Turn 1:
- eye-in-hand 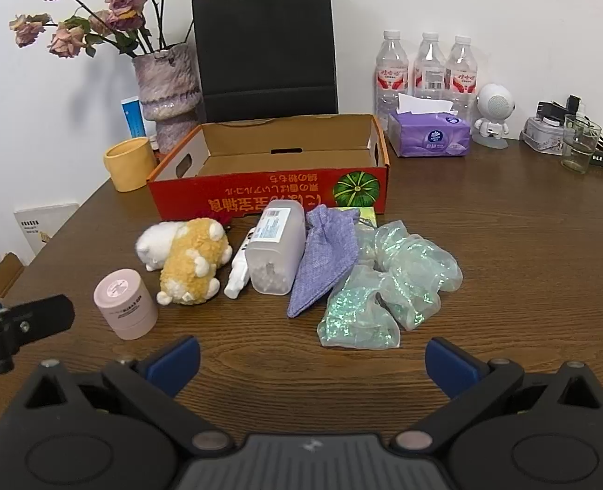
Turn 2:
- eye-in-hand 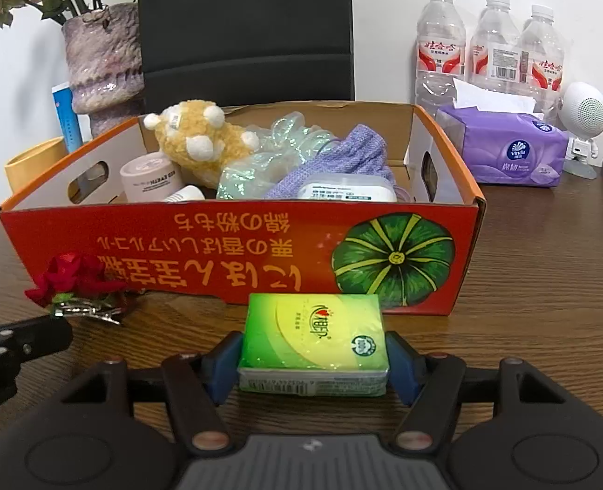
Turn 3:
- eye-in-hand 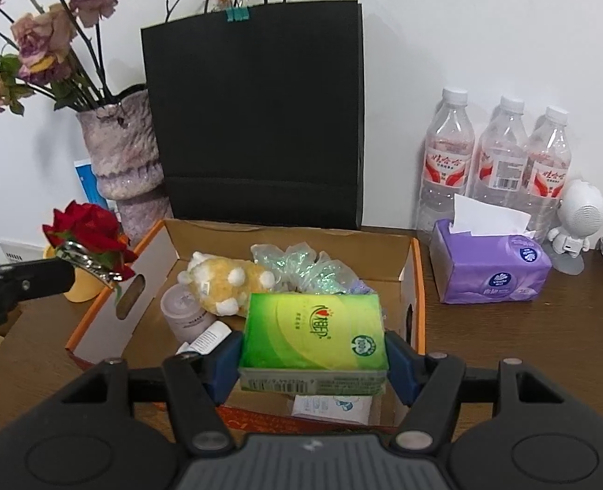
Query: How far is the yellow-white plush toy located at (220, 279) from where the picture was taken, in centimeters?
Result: 31.6 cm
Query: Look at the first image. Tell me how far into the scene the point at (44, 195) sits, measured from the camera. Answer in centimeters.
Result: 96.2 cm
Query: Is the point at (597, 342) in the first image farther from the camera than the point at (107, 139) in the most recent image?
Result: nope
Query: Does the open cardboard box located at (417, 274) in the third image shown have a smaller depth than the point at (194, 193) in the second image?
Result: nope
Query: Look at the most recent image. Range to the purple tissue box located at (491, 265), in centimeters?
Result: 34.6 cm
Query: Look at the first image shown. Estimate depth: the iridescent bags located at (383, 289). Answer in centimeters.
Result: 27.9 cm
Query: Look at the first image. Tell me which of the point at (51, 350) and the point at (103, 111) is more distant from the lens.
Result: the point at (103, 111)
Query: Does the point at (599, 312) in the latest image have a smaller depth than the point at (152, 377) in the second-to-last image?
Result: nope
